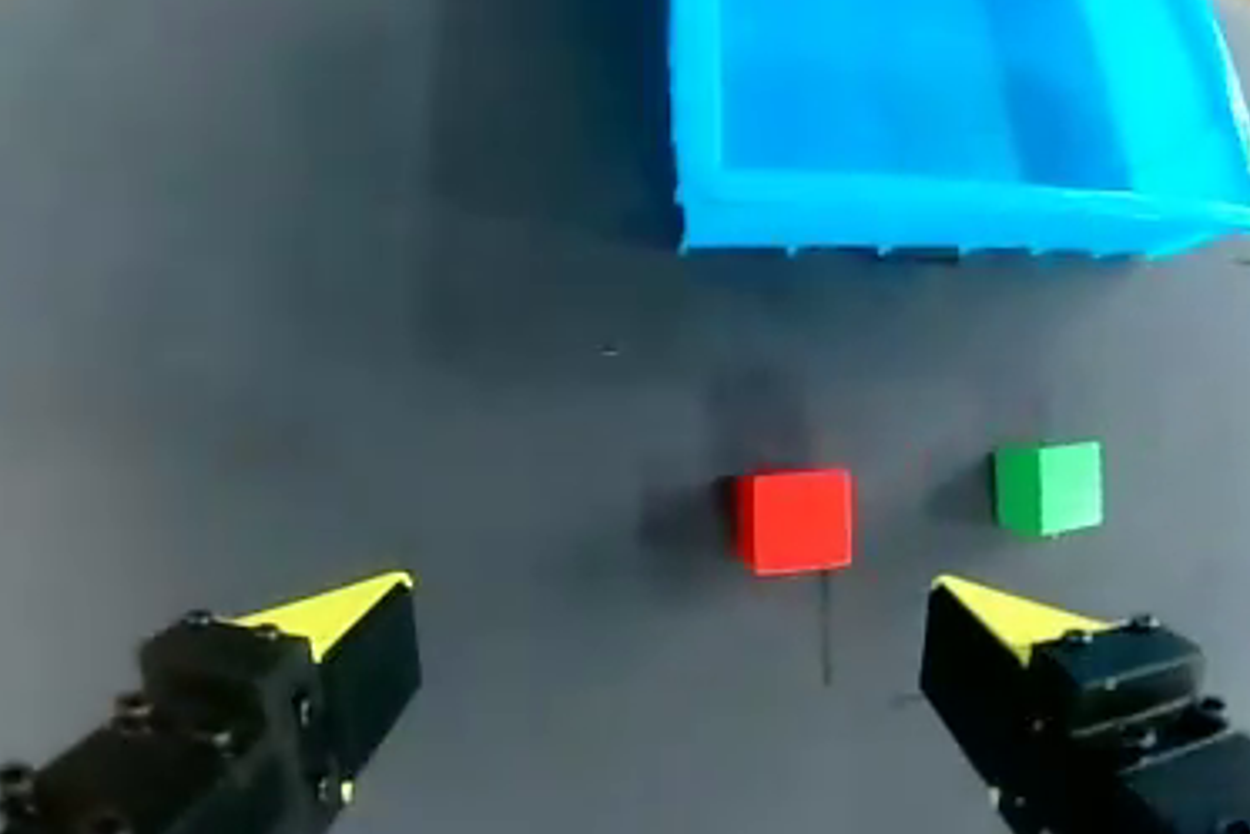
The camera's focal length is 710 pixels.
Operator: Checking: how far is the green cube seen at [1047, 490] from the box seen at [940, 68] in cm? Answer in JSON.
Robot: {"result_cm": 17.1}
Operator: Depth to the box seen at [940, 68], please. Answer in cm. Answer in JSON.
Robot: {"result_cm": 26.1}
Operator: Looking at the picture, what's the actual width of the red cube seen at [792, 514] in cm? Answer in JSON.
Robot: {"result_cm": 3.3}
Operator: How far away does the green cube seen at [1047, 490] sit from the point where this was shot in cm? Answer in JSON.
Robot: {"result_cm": 20.8}
